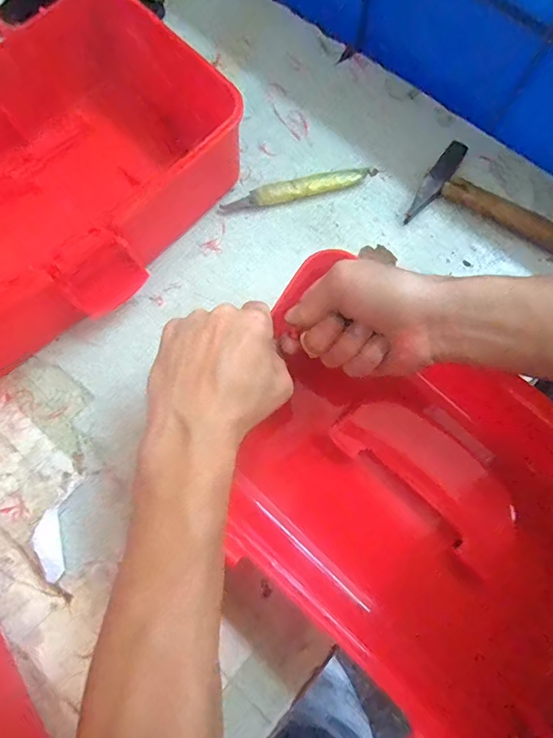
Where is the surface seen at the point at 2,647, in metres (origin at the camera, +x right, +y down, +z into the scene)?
(-0.194, 0.197, 0.315)

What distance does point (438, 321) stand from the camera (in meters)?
0.269

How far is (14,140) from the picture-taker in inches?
16.46

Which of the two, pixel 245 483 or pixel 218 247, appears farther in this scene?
pixel 218 247

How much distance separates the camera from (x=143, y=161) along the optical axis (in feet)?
1.382

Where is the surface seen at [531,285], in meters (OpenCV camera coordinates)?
(0.147, -0.048, 0.257)

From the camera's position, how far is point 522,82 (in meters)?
0.396

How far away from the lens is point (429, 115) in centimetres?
43.9

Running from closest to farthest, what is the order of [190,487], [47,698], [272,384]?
[190,487], [272,384], [47,698]

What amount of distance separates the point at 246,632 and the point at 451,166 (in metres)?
0.446

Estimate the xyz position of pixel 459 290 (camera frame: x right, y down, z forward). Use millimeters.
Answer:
(108, -46, 262)

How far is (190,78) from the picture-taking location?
398 mm

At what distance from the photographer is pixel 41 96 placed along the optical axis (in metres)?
0.411

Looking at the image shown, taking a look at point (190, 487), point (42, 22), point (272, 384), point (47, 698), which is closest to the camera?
point (190, 487)

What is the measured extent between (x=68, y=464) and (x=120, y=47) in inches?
14.36

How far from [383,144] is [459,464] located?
308 millimetres

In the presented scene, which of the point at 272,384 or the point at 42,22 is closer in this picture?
the point at 272,384

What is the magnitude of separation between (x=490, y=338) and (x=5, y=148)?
45.1 centimetres

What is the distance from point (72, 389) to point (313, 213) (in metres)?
0.270

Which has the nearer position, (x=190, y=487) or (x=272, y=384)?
(x=190, y=487)

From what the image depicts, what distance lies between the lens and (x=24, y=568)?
347 millimetres

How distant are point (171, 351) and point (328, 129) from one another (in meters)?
0.303

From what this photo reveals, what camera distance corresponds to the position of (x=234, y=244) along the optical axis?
0.414 m
